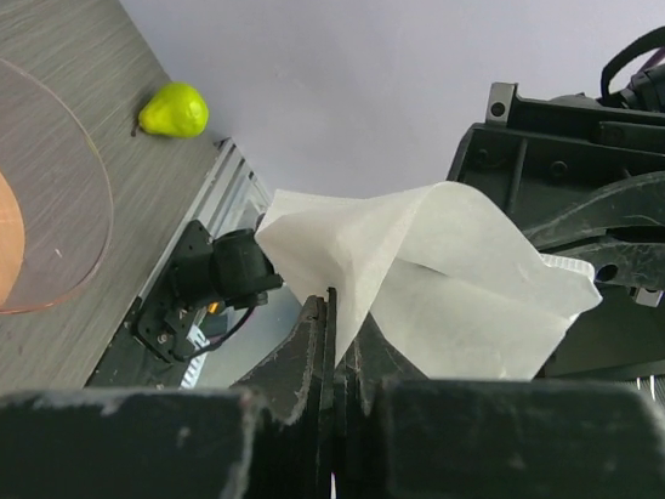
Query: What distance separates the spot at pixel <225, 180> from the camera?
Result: ~77.4 centimeters
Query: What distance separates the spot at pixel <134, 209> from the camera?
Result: ~57.0 centimeters
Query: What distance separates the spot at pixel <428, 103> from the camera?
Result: ~73.0 centimeters
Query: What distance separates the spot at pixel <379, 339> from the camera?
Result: ~10.4 centimeters
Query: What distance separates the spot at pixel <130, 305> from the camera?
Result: ~53.2 centimeters
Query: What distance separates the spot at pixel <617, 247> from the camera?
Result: ~17.1 centimeters
